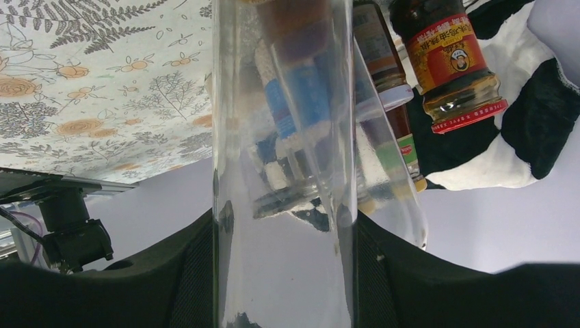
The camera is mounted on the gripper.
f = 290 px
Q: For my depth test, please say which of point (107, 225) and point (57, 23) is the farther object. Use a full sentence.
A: In this photo, of point (107, 225) and point (57, 23), the more distant one is point (107, 225).
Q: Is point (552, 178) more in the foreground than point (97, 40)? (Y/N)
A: N
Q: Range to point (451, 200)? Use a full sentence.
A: Seen from the camera, point (451, 200) lies at a depth of 76.2cm.
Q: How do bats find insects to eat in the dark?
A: Many bats make high-pitched calls and listen for the echoes that bounce off insects.
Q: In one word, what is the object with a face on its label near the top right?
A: Jar
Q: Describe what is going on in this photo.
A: A gripper with dark fingers holds a clear plastic container over a pale surface. Behind it are another clear container, some bottles and a jar, with a black and white cloth on the right. A cloth printed with leaves and flowers is at the upper left.
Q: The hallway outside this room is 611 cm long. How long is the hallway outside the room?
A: 611 cm
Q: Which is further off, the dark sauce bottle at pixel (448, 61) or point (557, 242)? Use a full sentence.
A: Of the dark sauce bottle at pixel (448, 61) and point (557, 242), the one farther from the camera is point (557, 242).
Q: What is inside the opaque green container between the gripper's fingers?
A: The container is clear, not green.
